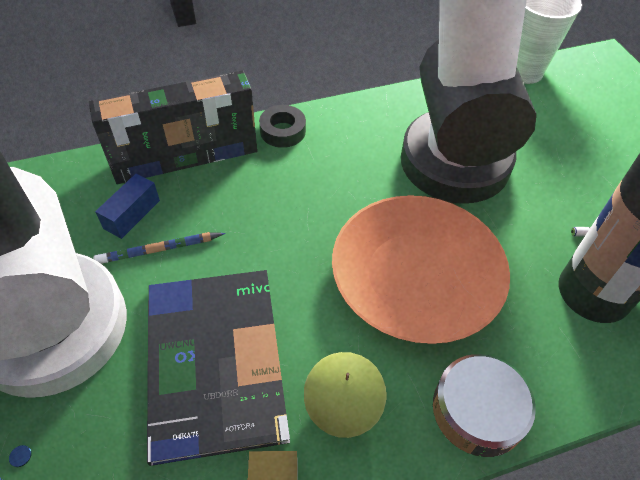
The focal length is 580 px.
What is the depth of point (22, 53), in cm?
230.4
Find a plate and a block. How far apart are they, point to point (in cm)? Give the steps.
Plate: pixel (421, 269), depth ~ 61.9 cm
Block: pixel (128, 206), depth ~ 62.8 cm
Gap in the image plane ~ 32.4 cm
Depth gap = 62.8 - 61.9 = 0.9 cm
Total distance = sqrt(gap in the image plane**2 + depth gap**2) = sqrt(32.4**2 + 0.9**2) = 32.4 cm
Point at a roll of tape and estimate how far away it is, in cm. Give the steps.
Pixel: (286, 134)
Edges: (260, 126), (305, 126)
Apparent size = 305 - 260 = 45 px
True size ~ 5.6 cm
Distance from the camera = focal length * true size / apparent size = 580 * 5.6 / 45 = 72.2 cm
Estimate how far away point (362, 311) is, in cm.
56.7
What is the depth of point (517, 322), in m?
0.59
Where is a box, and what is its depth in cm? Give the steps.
Pixel: (176, 126)
Edges: (100, 143), (253, 112)
Apparent size = sqrt((253 - 100)**2 + (143 - 112)**2) = 156 px
True size ~ 17.3 cm
Distance from the camera = focal length * true size / apparent size = 580 * 17.3 / 156 = 64.3 cm
